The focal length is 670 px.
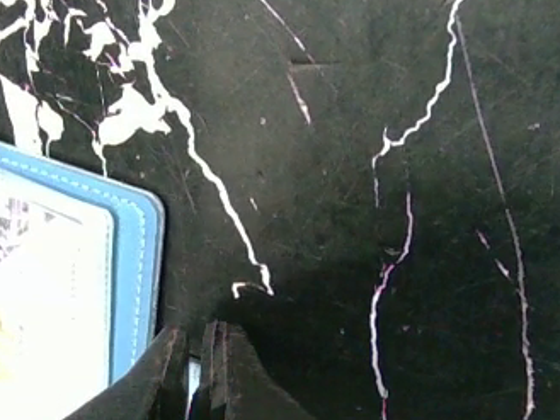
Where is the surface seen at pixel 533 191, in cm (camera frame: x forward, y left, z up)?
(11.2, -4.1, 0.3)

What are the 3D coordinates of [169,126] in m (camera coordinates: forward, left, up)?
(0.138, 0.023, 0.017)

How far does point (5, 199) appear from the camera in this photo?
15.6 cm

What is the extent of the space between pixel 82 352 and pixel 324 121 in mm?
86

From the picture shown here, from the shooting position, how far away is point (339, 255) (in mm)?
131

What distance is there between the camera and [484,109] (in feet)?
0.363

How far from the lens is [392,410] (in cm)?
13.7

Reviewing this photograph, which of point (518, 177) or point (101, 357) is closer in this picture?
point (518, 177)

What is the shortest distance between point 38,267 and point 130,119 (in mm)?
46

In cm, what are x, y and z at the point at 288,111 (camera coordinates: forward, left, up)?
(12.6, -0.1, 1.8)

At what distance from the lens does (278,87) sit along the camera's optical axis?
12.5 centimetres

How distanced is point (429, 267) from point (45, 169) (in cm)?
8.9

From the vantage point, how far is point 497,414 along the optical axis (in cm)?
12.7

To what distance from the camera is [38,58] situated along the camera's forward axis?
0.147 metres

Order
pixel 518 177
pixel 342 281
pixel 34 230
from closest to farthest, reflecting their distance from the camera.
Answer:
1. pixel 518 177
2. pixel 342 281
3. pixel 34 230

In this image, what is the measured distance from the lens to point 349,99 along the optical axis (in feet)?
0.393

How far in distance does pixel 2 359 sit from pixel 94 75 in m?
0.085

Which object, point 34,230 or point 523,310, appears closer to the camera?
point 523,310

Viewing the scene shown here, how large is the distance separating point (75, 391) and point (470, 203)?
0.362 ft

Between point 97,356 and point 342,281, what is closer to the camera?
point 342,281

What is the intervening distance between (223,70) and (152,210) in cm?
3.4

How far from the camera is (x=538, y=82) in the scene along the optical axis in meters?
0.106

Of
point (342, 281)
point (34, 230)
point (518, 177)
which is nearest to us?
point (518, 177)
